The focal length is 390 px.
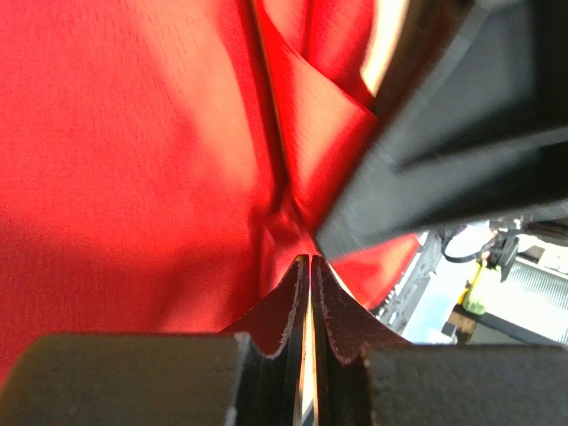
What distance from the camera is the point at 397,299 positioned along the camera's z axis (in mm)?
359

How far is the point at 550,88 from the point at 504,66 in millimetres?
14

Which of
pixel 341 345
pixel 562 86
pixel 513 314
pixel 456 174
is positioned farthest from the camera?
pixel 513 314

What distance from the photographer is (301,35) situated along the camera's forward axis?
0.122 meters

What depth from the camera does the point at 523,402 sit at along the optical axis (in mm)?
28

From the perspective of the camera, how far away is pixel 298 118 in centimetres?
12.1

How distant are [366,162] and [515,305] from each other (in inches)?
176.29

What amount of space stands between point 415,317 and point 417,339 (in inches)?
3.97

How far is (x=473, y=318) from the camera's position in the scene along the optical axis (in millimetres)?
3820

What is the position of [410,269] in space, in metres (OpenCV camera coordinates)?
(0.123, 0.055, 0.364)

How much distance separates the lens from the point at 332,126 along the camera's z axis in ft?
0.390

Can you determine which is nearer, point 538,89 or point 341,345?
point 341,345

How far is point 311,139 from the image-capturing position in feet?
0.400

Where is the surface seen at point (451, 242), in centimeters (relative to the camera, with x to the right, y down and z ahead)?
(18.7, 3.3, 41.4)

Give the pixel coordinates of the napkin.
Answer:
(106, 160)

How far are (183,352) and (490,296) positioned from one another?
4411 mm

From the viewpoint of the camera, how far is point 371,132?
114 millimetres

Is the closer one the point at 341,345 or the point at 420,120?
the point at 341,345
